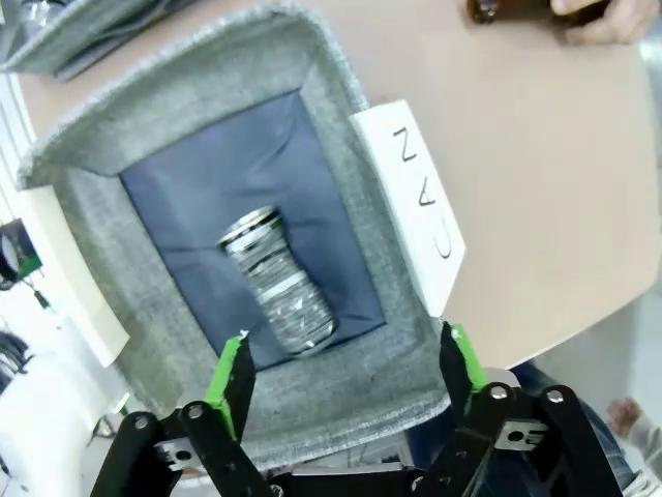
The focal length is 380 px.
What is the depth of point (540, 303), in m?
0.348
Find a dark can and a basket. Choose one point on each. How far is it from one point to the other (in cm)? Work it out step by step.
Dark can: pixel (280, 285), depth ~ 27.1 cm
Basket: pixel (341, 84), depth ~ 18.8 cm
Gap in the image plane ~ 12.1 cm
Depth gap = 27.1 - 18.8 = 8.3 cm
Total distance = sqrt(gap in the image plane**2 + depth gap**2) = sqrt(12.1**2 + 8.3**2) = 14.7 cm
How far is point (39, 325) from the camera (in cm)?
39.5
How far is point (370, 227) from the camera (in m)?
0.293
